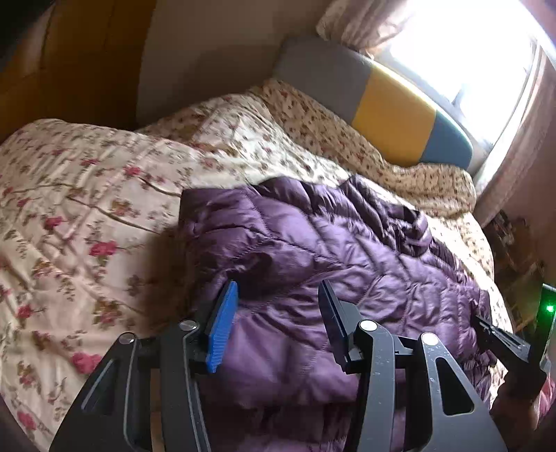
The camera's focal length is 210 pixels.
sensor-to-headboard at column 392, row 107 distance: 0.690m.
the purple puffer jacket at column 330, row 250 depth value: 0.176m.
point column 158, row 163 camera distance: 0.231m.
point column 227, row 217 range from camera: 0.163m.
